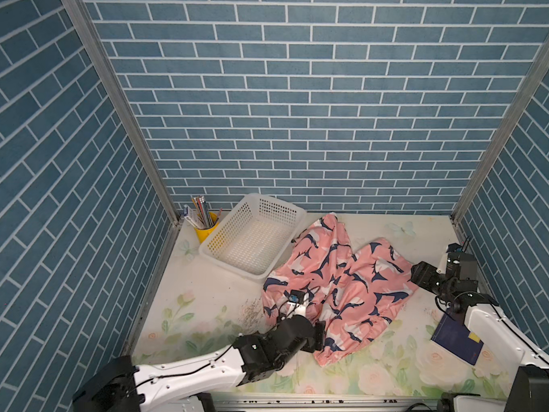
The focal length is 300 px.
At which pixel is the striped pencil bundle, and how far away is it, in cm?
(206, 219), 106.9 cm
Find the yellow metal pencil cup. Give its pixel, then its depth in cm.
(201, 234), 105.4 cm
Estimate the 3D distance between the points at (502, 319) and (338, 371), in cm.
45.4
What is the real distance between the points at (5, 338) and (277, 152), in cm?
83.6
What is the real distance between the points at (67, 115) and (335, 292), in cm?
86.0
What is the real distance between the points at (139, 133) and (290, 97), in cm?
50.6
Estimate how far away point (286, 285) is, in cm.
100.9
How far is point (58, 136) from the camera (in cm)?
67.7
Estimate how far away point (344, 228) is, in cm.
115.9
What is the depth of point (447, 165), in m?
1.089
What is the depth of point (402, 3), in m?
0.719
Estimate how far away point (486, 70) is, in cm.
84.2
